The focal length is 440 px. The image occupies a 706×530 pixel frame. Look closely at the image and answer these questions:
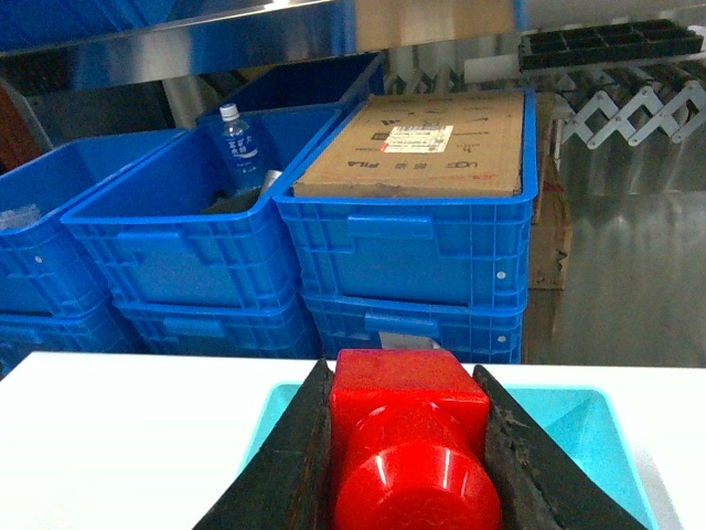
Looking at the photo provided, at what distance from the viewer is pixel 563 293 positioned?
103.8 cm

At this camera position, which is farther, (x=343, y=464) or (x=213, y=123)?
(x=213, y=123)

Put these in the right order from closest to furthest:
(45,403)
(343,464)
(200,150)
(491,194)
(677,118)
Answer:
(343,464) < (491,194) < (45,403) < (200,150) < (677,118)

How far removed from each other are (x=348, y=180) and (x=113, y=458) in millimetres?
452

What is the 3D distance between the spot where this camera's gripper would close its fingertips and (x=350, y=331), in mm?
569

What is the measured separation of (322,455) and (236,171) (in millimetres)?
860

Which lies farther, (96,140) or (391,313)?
(96,140)

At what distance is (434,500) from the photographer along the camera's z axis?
0.067 metres

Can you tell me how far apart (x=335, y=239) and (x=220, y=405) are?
0.264 m

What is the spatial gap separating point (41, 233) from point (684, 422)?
0.828 metres

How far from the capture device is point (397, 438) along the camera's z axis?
0.240ft

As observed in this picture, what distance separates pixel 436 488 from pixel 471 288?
50.5 centimetres

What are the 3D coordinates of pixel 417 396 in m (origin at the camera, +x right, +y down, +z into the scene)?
(0.011, 0.023, 0.085)

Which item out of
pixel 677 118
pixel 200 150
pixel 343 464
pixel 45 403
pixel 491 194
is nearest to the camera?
pixel 343 464

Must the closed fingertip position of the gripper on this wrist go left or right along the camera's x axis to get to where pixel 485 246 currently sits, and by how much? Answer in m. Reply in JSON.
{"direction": "right", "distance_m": 0.139}

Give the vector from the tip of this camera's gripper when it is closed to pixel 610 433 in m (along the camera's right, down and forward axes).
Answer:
(0.200, 0.108, 0.264)

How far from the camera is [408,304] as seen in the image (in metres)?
0.600

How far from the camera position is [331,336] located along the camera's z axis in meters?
0.685

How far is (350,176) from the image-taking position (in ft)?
1.954

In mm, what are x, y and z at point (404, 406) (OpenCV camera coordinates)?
(8, 25, 84)

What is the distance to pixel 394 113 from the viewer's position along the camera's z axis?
773mm

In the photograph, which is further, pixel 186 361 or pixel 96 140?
pixel 96 140

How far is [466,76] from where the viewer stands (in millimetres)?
1456

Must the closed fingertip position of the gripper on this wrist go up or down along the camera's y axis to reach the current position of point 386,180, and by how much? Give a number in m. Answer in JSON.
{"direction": "up", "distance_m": 0.146}

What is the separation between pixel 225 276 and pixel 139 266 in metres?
0.138

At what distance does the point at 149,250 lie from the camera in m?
0.593

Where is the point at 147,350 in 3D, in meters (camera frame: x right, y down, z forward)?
(-0.385, 0.136, 0.800)
